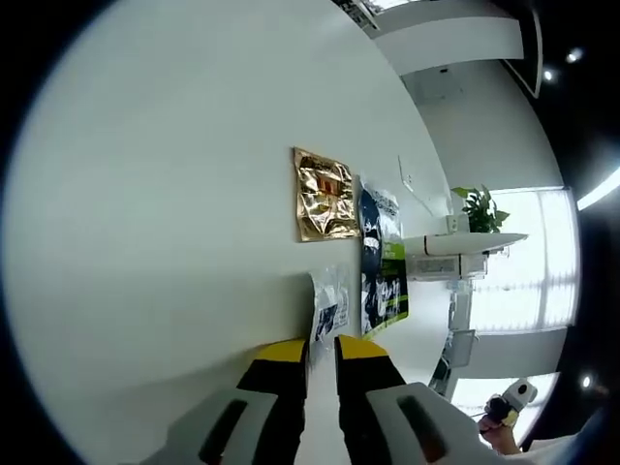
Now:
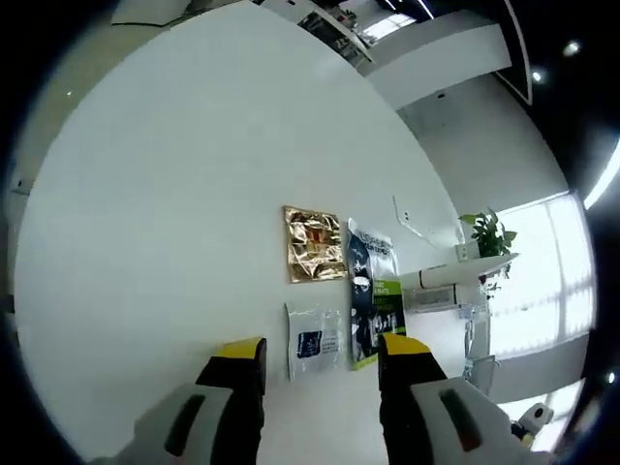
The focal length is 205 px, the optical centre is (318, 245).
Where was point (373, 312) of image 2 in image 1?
[380, 277]
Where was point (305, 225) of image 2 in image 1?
[316, 172]
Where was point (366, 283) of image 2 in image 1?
[376, 245]
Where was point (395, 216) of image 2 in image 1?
[400, 177]
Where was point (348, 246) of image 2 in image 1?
[359, 202]
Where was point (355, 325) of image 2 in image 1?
[364, 293]
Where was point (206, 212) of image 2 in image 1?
[198, 149]
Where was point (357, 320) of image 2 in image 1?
[367, 286]
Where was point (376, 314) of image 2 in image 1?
[383, 280]
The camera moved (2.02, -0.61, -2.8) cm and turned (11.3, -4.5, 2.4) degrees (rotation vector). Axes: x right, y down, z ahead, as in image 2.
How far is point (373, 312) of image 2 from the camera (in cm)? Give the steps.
In image 1: (380, 277)
Lens distortion: small
Corrected for the turn = (380, 277) rotated by (-11.3, 4.5, -2.4) degrees = (404, 319)
Parallax in x = 404 - 373 = 31 px
Pixels from centre = 404 - 318 = 86 px
Depth = (focal length * move right - pixels from centre * move ahead) / parallax = (205 * 2.02 - 86 * (-2.8)) / 31 = (414.1 - (-240.8)) / 31 = 654.9 / 31 = 21.1 cm
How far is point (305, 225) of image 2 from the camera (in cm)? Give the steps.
In image 1: (316, 172)
Lens distortion: small
Corrected for the turn = (316, 172) rotated by (-11.3, 4.5, -2.4) degrees = (330, 215)
Parallax in x = 330 - 305 = 25 px
Pixels from centre = 330 - 318 = 12 px
Depth = (focal length * move right - pixels from centre * move ahead) / parallax = (205 * 2.02 - 12 * (-2.8)) / 25 = (414.1 - (-33.6)) / 25 = 447.7 / 25 = 17.9 cm
